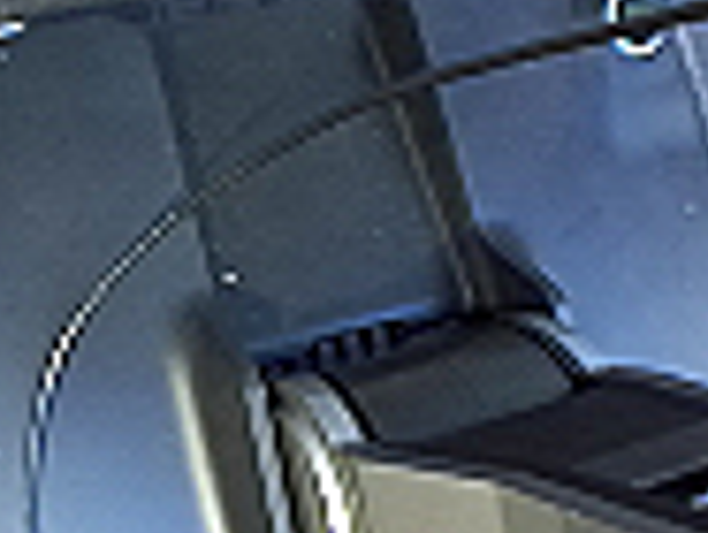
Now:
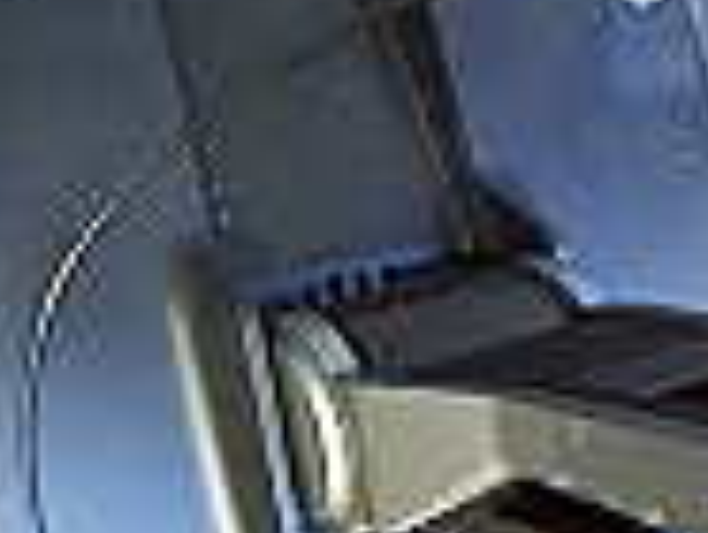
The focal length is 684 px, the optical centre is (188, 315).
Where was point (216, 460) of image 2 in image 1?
[218, 523]
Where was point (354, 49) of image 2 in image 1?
[353, 103]
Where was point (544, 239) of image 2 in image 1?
[544, 296]
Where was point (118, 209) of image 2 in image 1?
[124, 270]
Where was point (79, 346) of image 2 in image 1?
[86, 406]
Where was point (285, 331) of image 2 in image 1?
[286, 394]
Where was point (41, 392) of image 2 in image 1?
[48, 452]
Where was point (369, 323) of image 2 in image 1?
[370, 387]
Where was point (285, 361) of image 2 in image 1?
[288, 428]
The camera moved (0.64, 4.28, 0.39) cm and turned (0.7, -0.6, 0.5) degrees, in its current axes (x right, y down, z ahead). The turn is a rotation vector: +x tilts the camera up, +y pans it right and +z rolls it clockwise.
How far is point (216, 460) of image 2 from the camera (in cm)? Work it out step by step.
In image 1: (218, 523)
Lens distortion: small
Without the rotation = (218, 523) rotated by (-0.7, 0.6, -0.5) degrees = (227, 532)
Shift in y = 532 - 460 = 72 px
Pixels from centre = 532 - 315 = 217 px
Depth = (focal length × move down - pixels from centre × move ahead) / shift = (684 × 4.28 - 217 × 0.39) / 72 = (2927.52 - 84.63) / 72 = 2842.89 / 72 = 39.5 cm
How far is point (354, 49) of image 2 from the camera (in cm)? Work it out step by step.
In image 1: (353, 103)
Lens distortion: small
Without the rotation = (353, 103) rotated by (-0.7, 0.6, -0.5) degrees = (358, 110)
Shift in y = 110 - 49 = 61 px
Pixels from centre = 110 - 315 = -205 px
Depth = (focal length × move down - pixels from centre × move ahead) / shift = (684 × 4.28 - (-205) × 0.39) / 61 = (2927.52 - (-79.95)) / 61 = 3007.47 / 61 = 49.3 cm
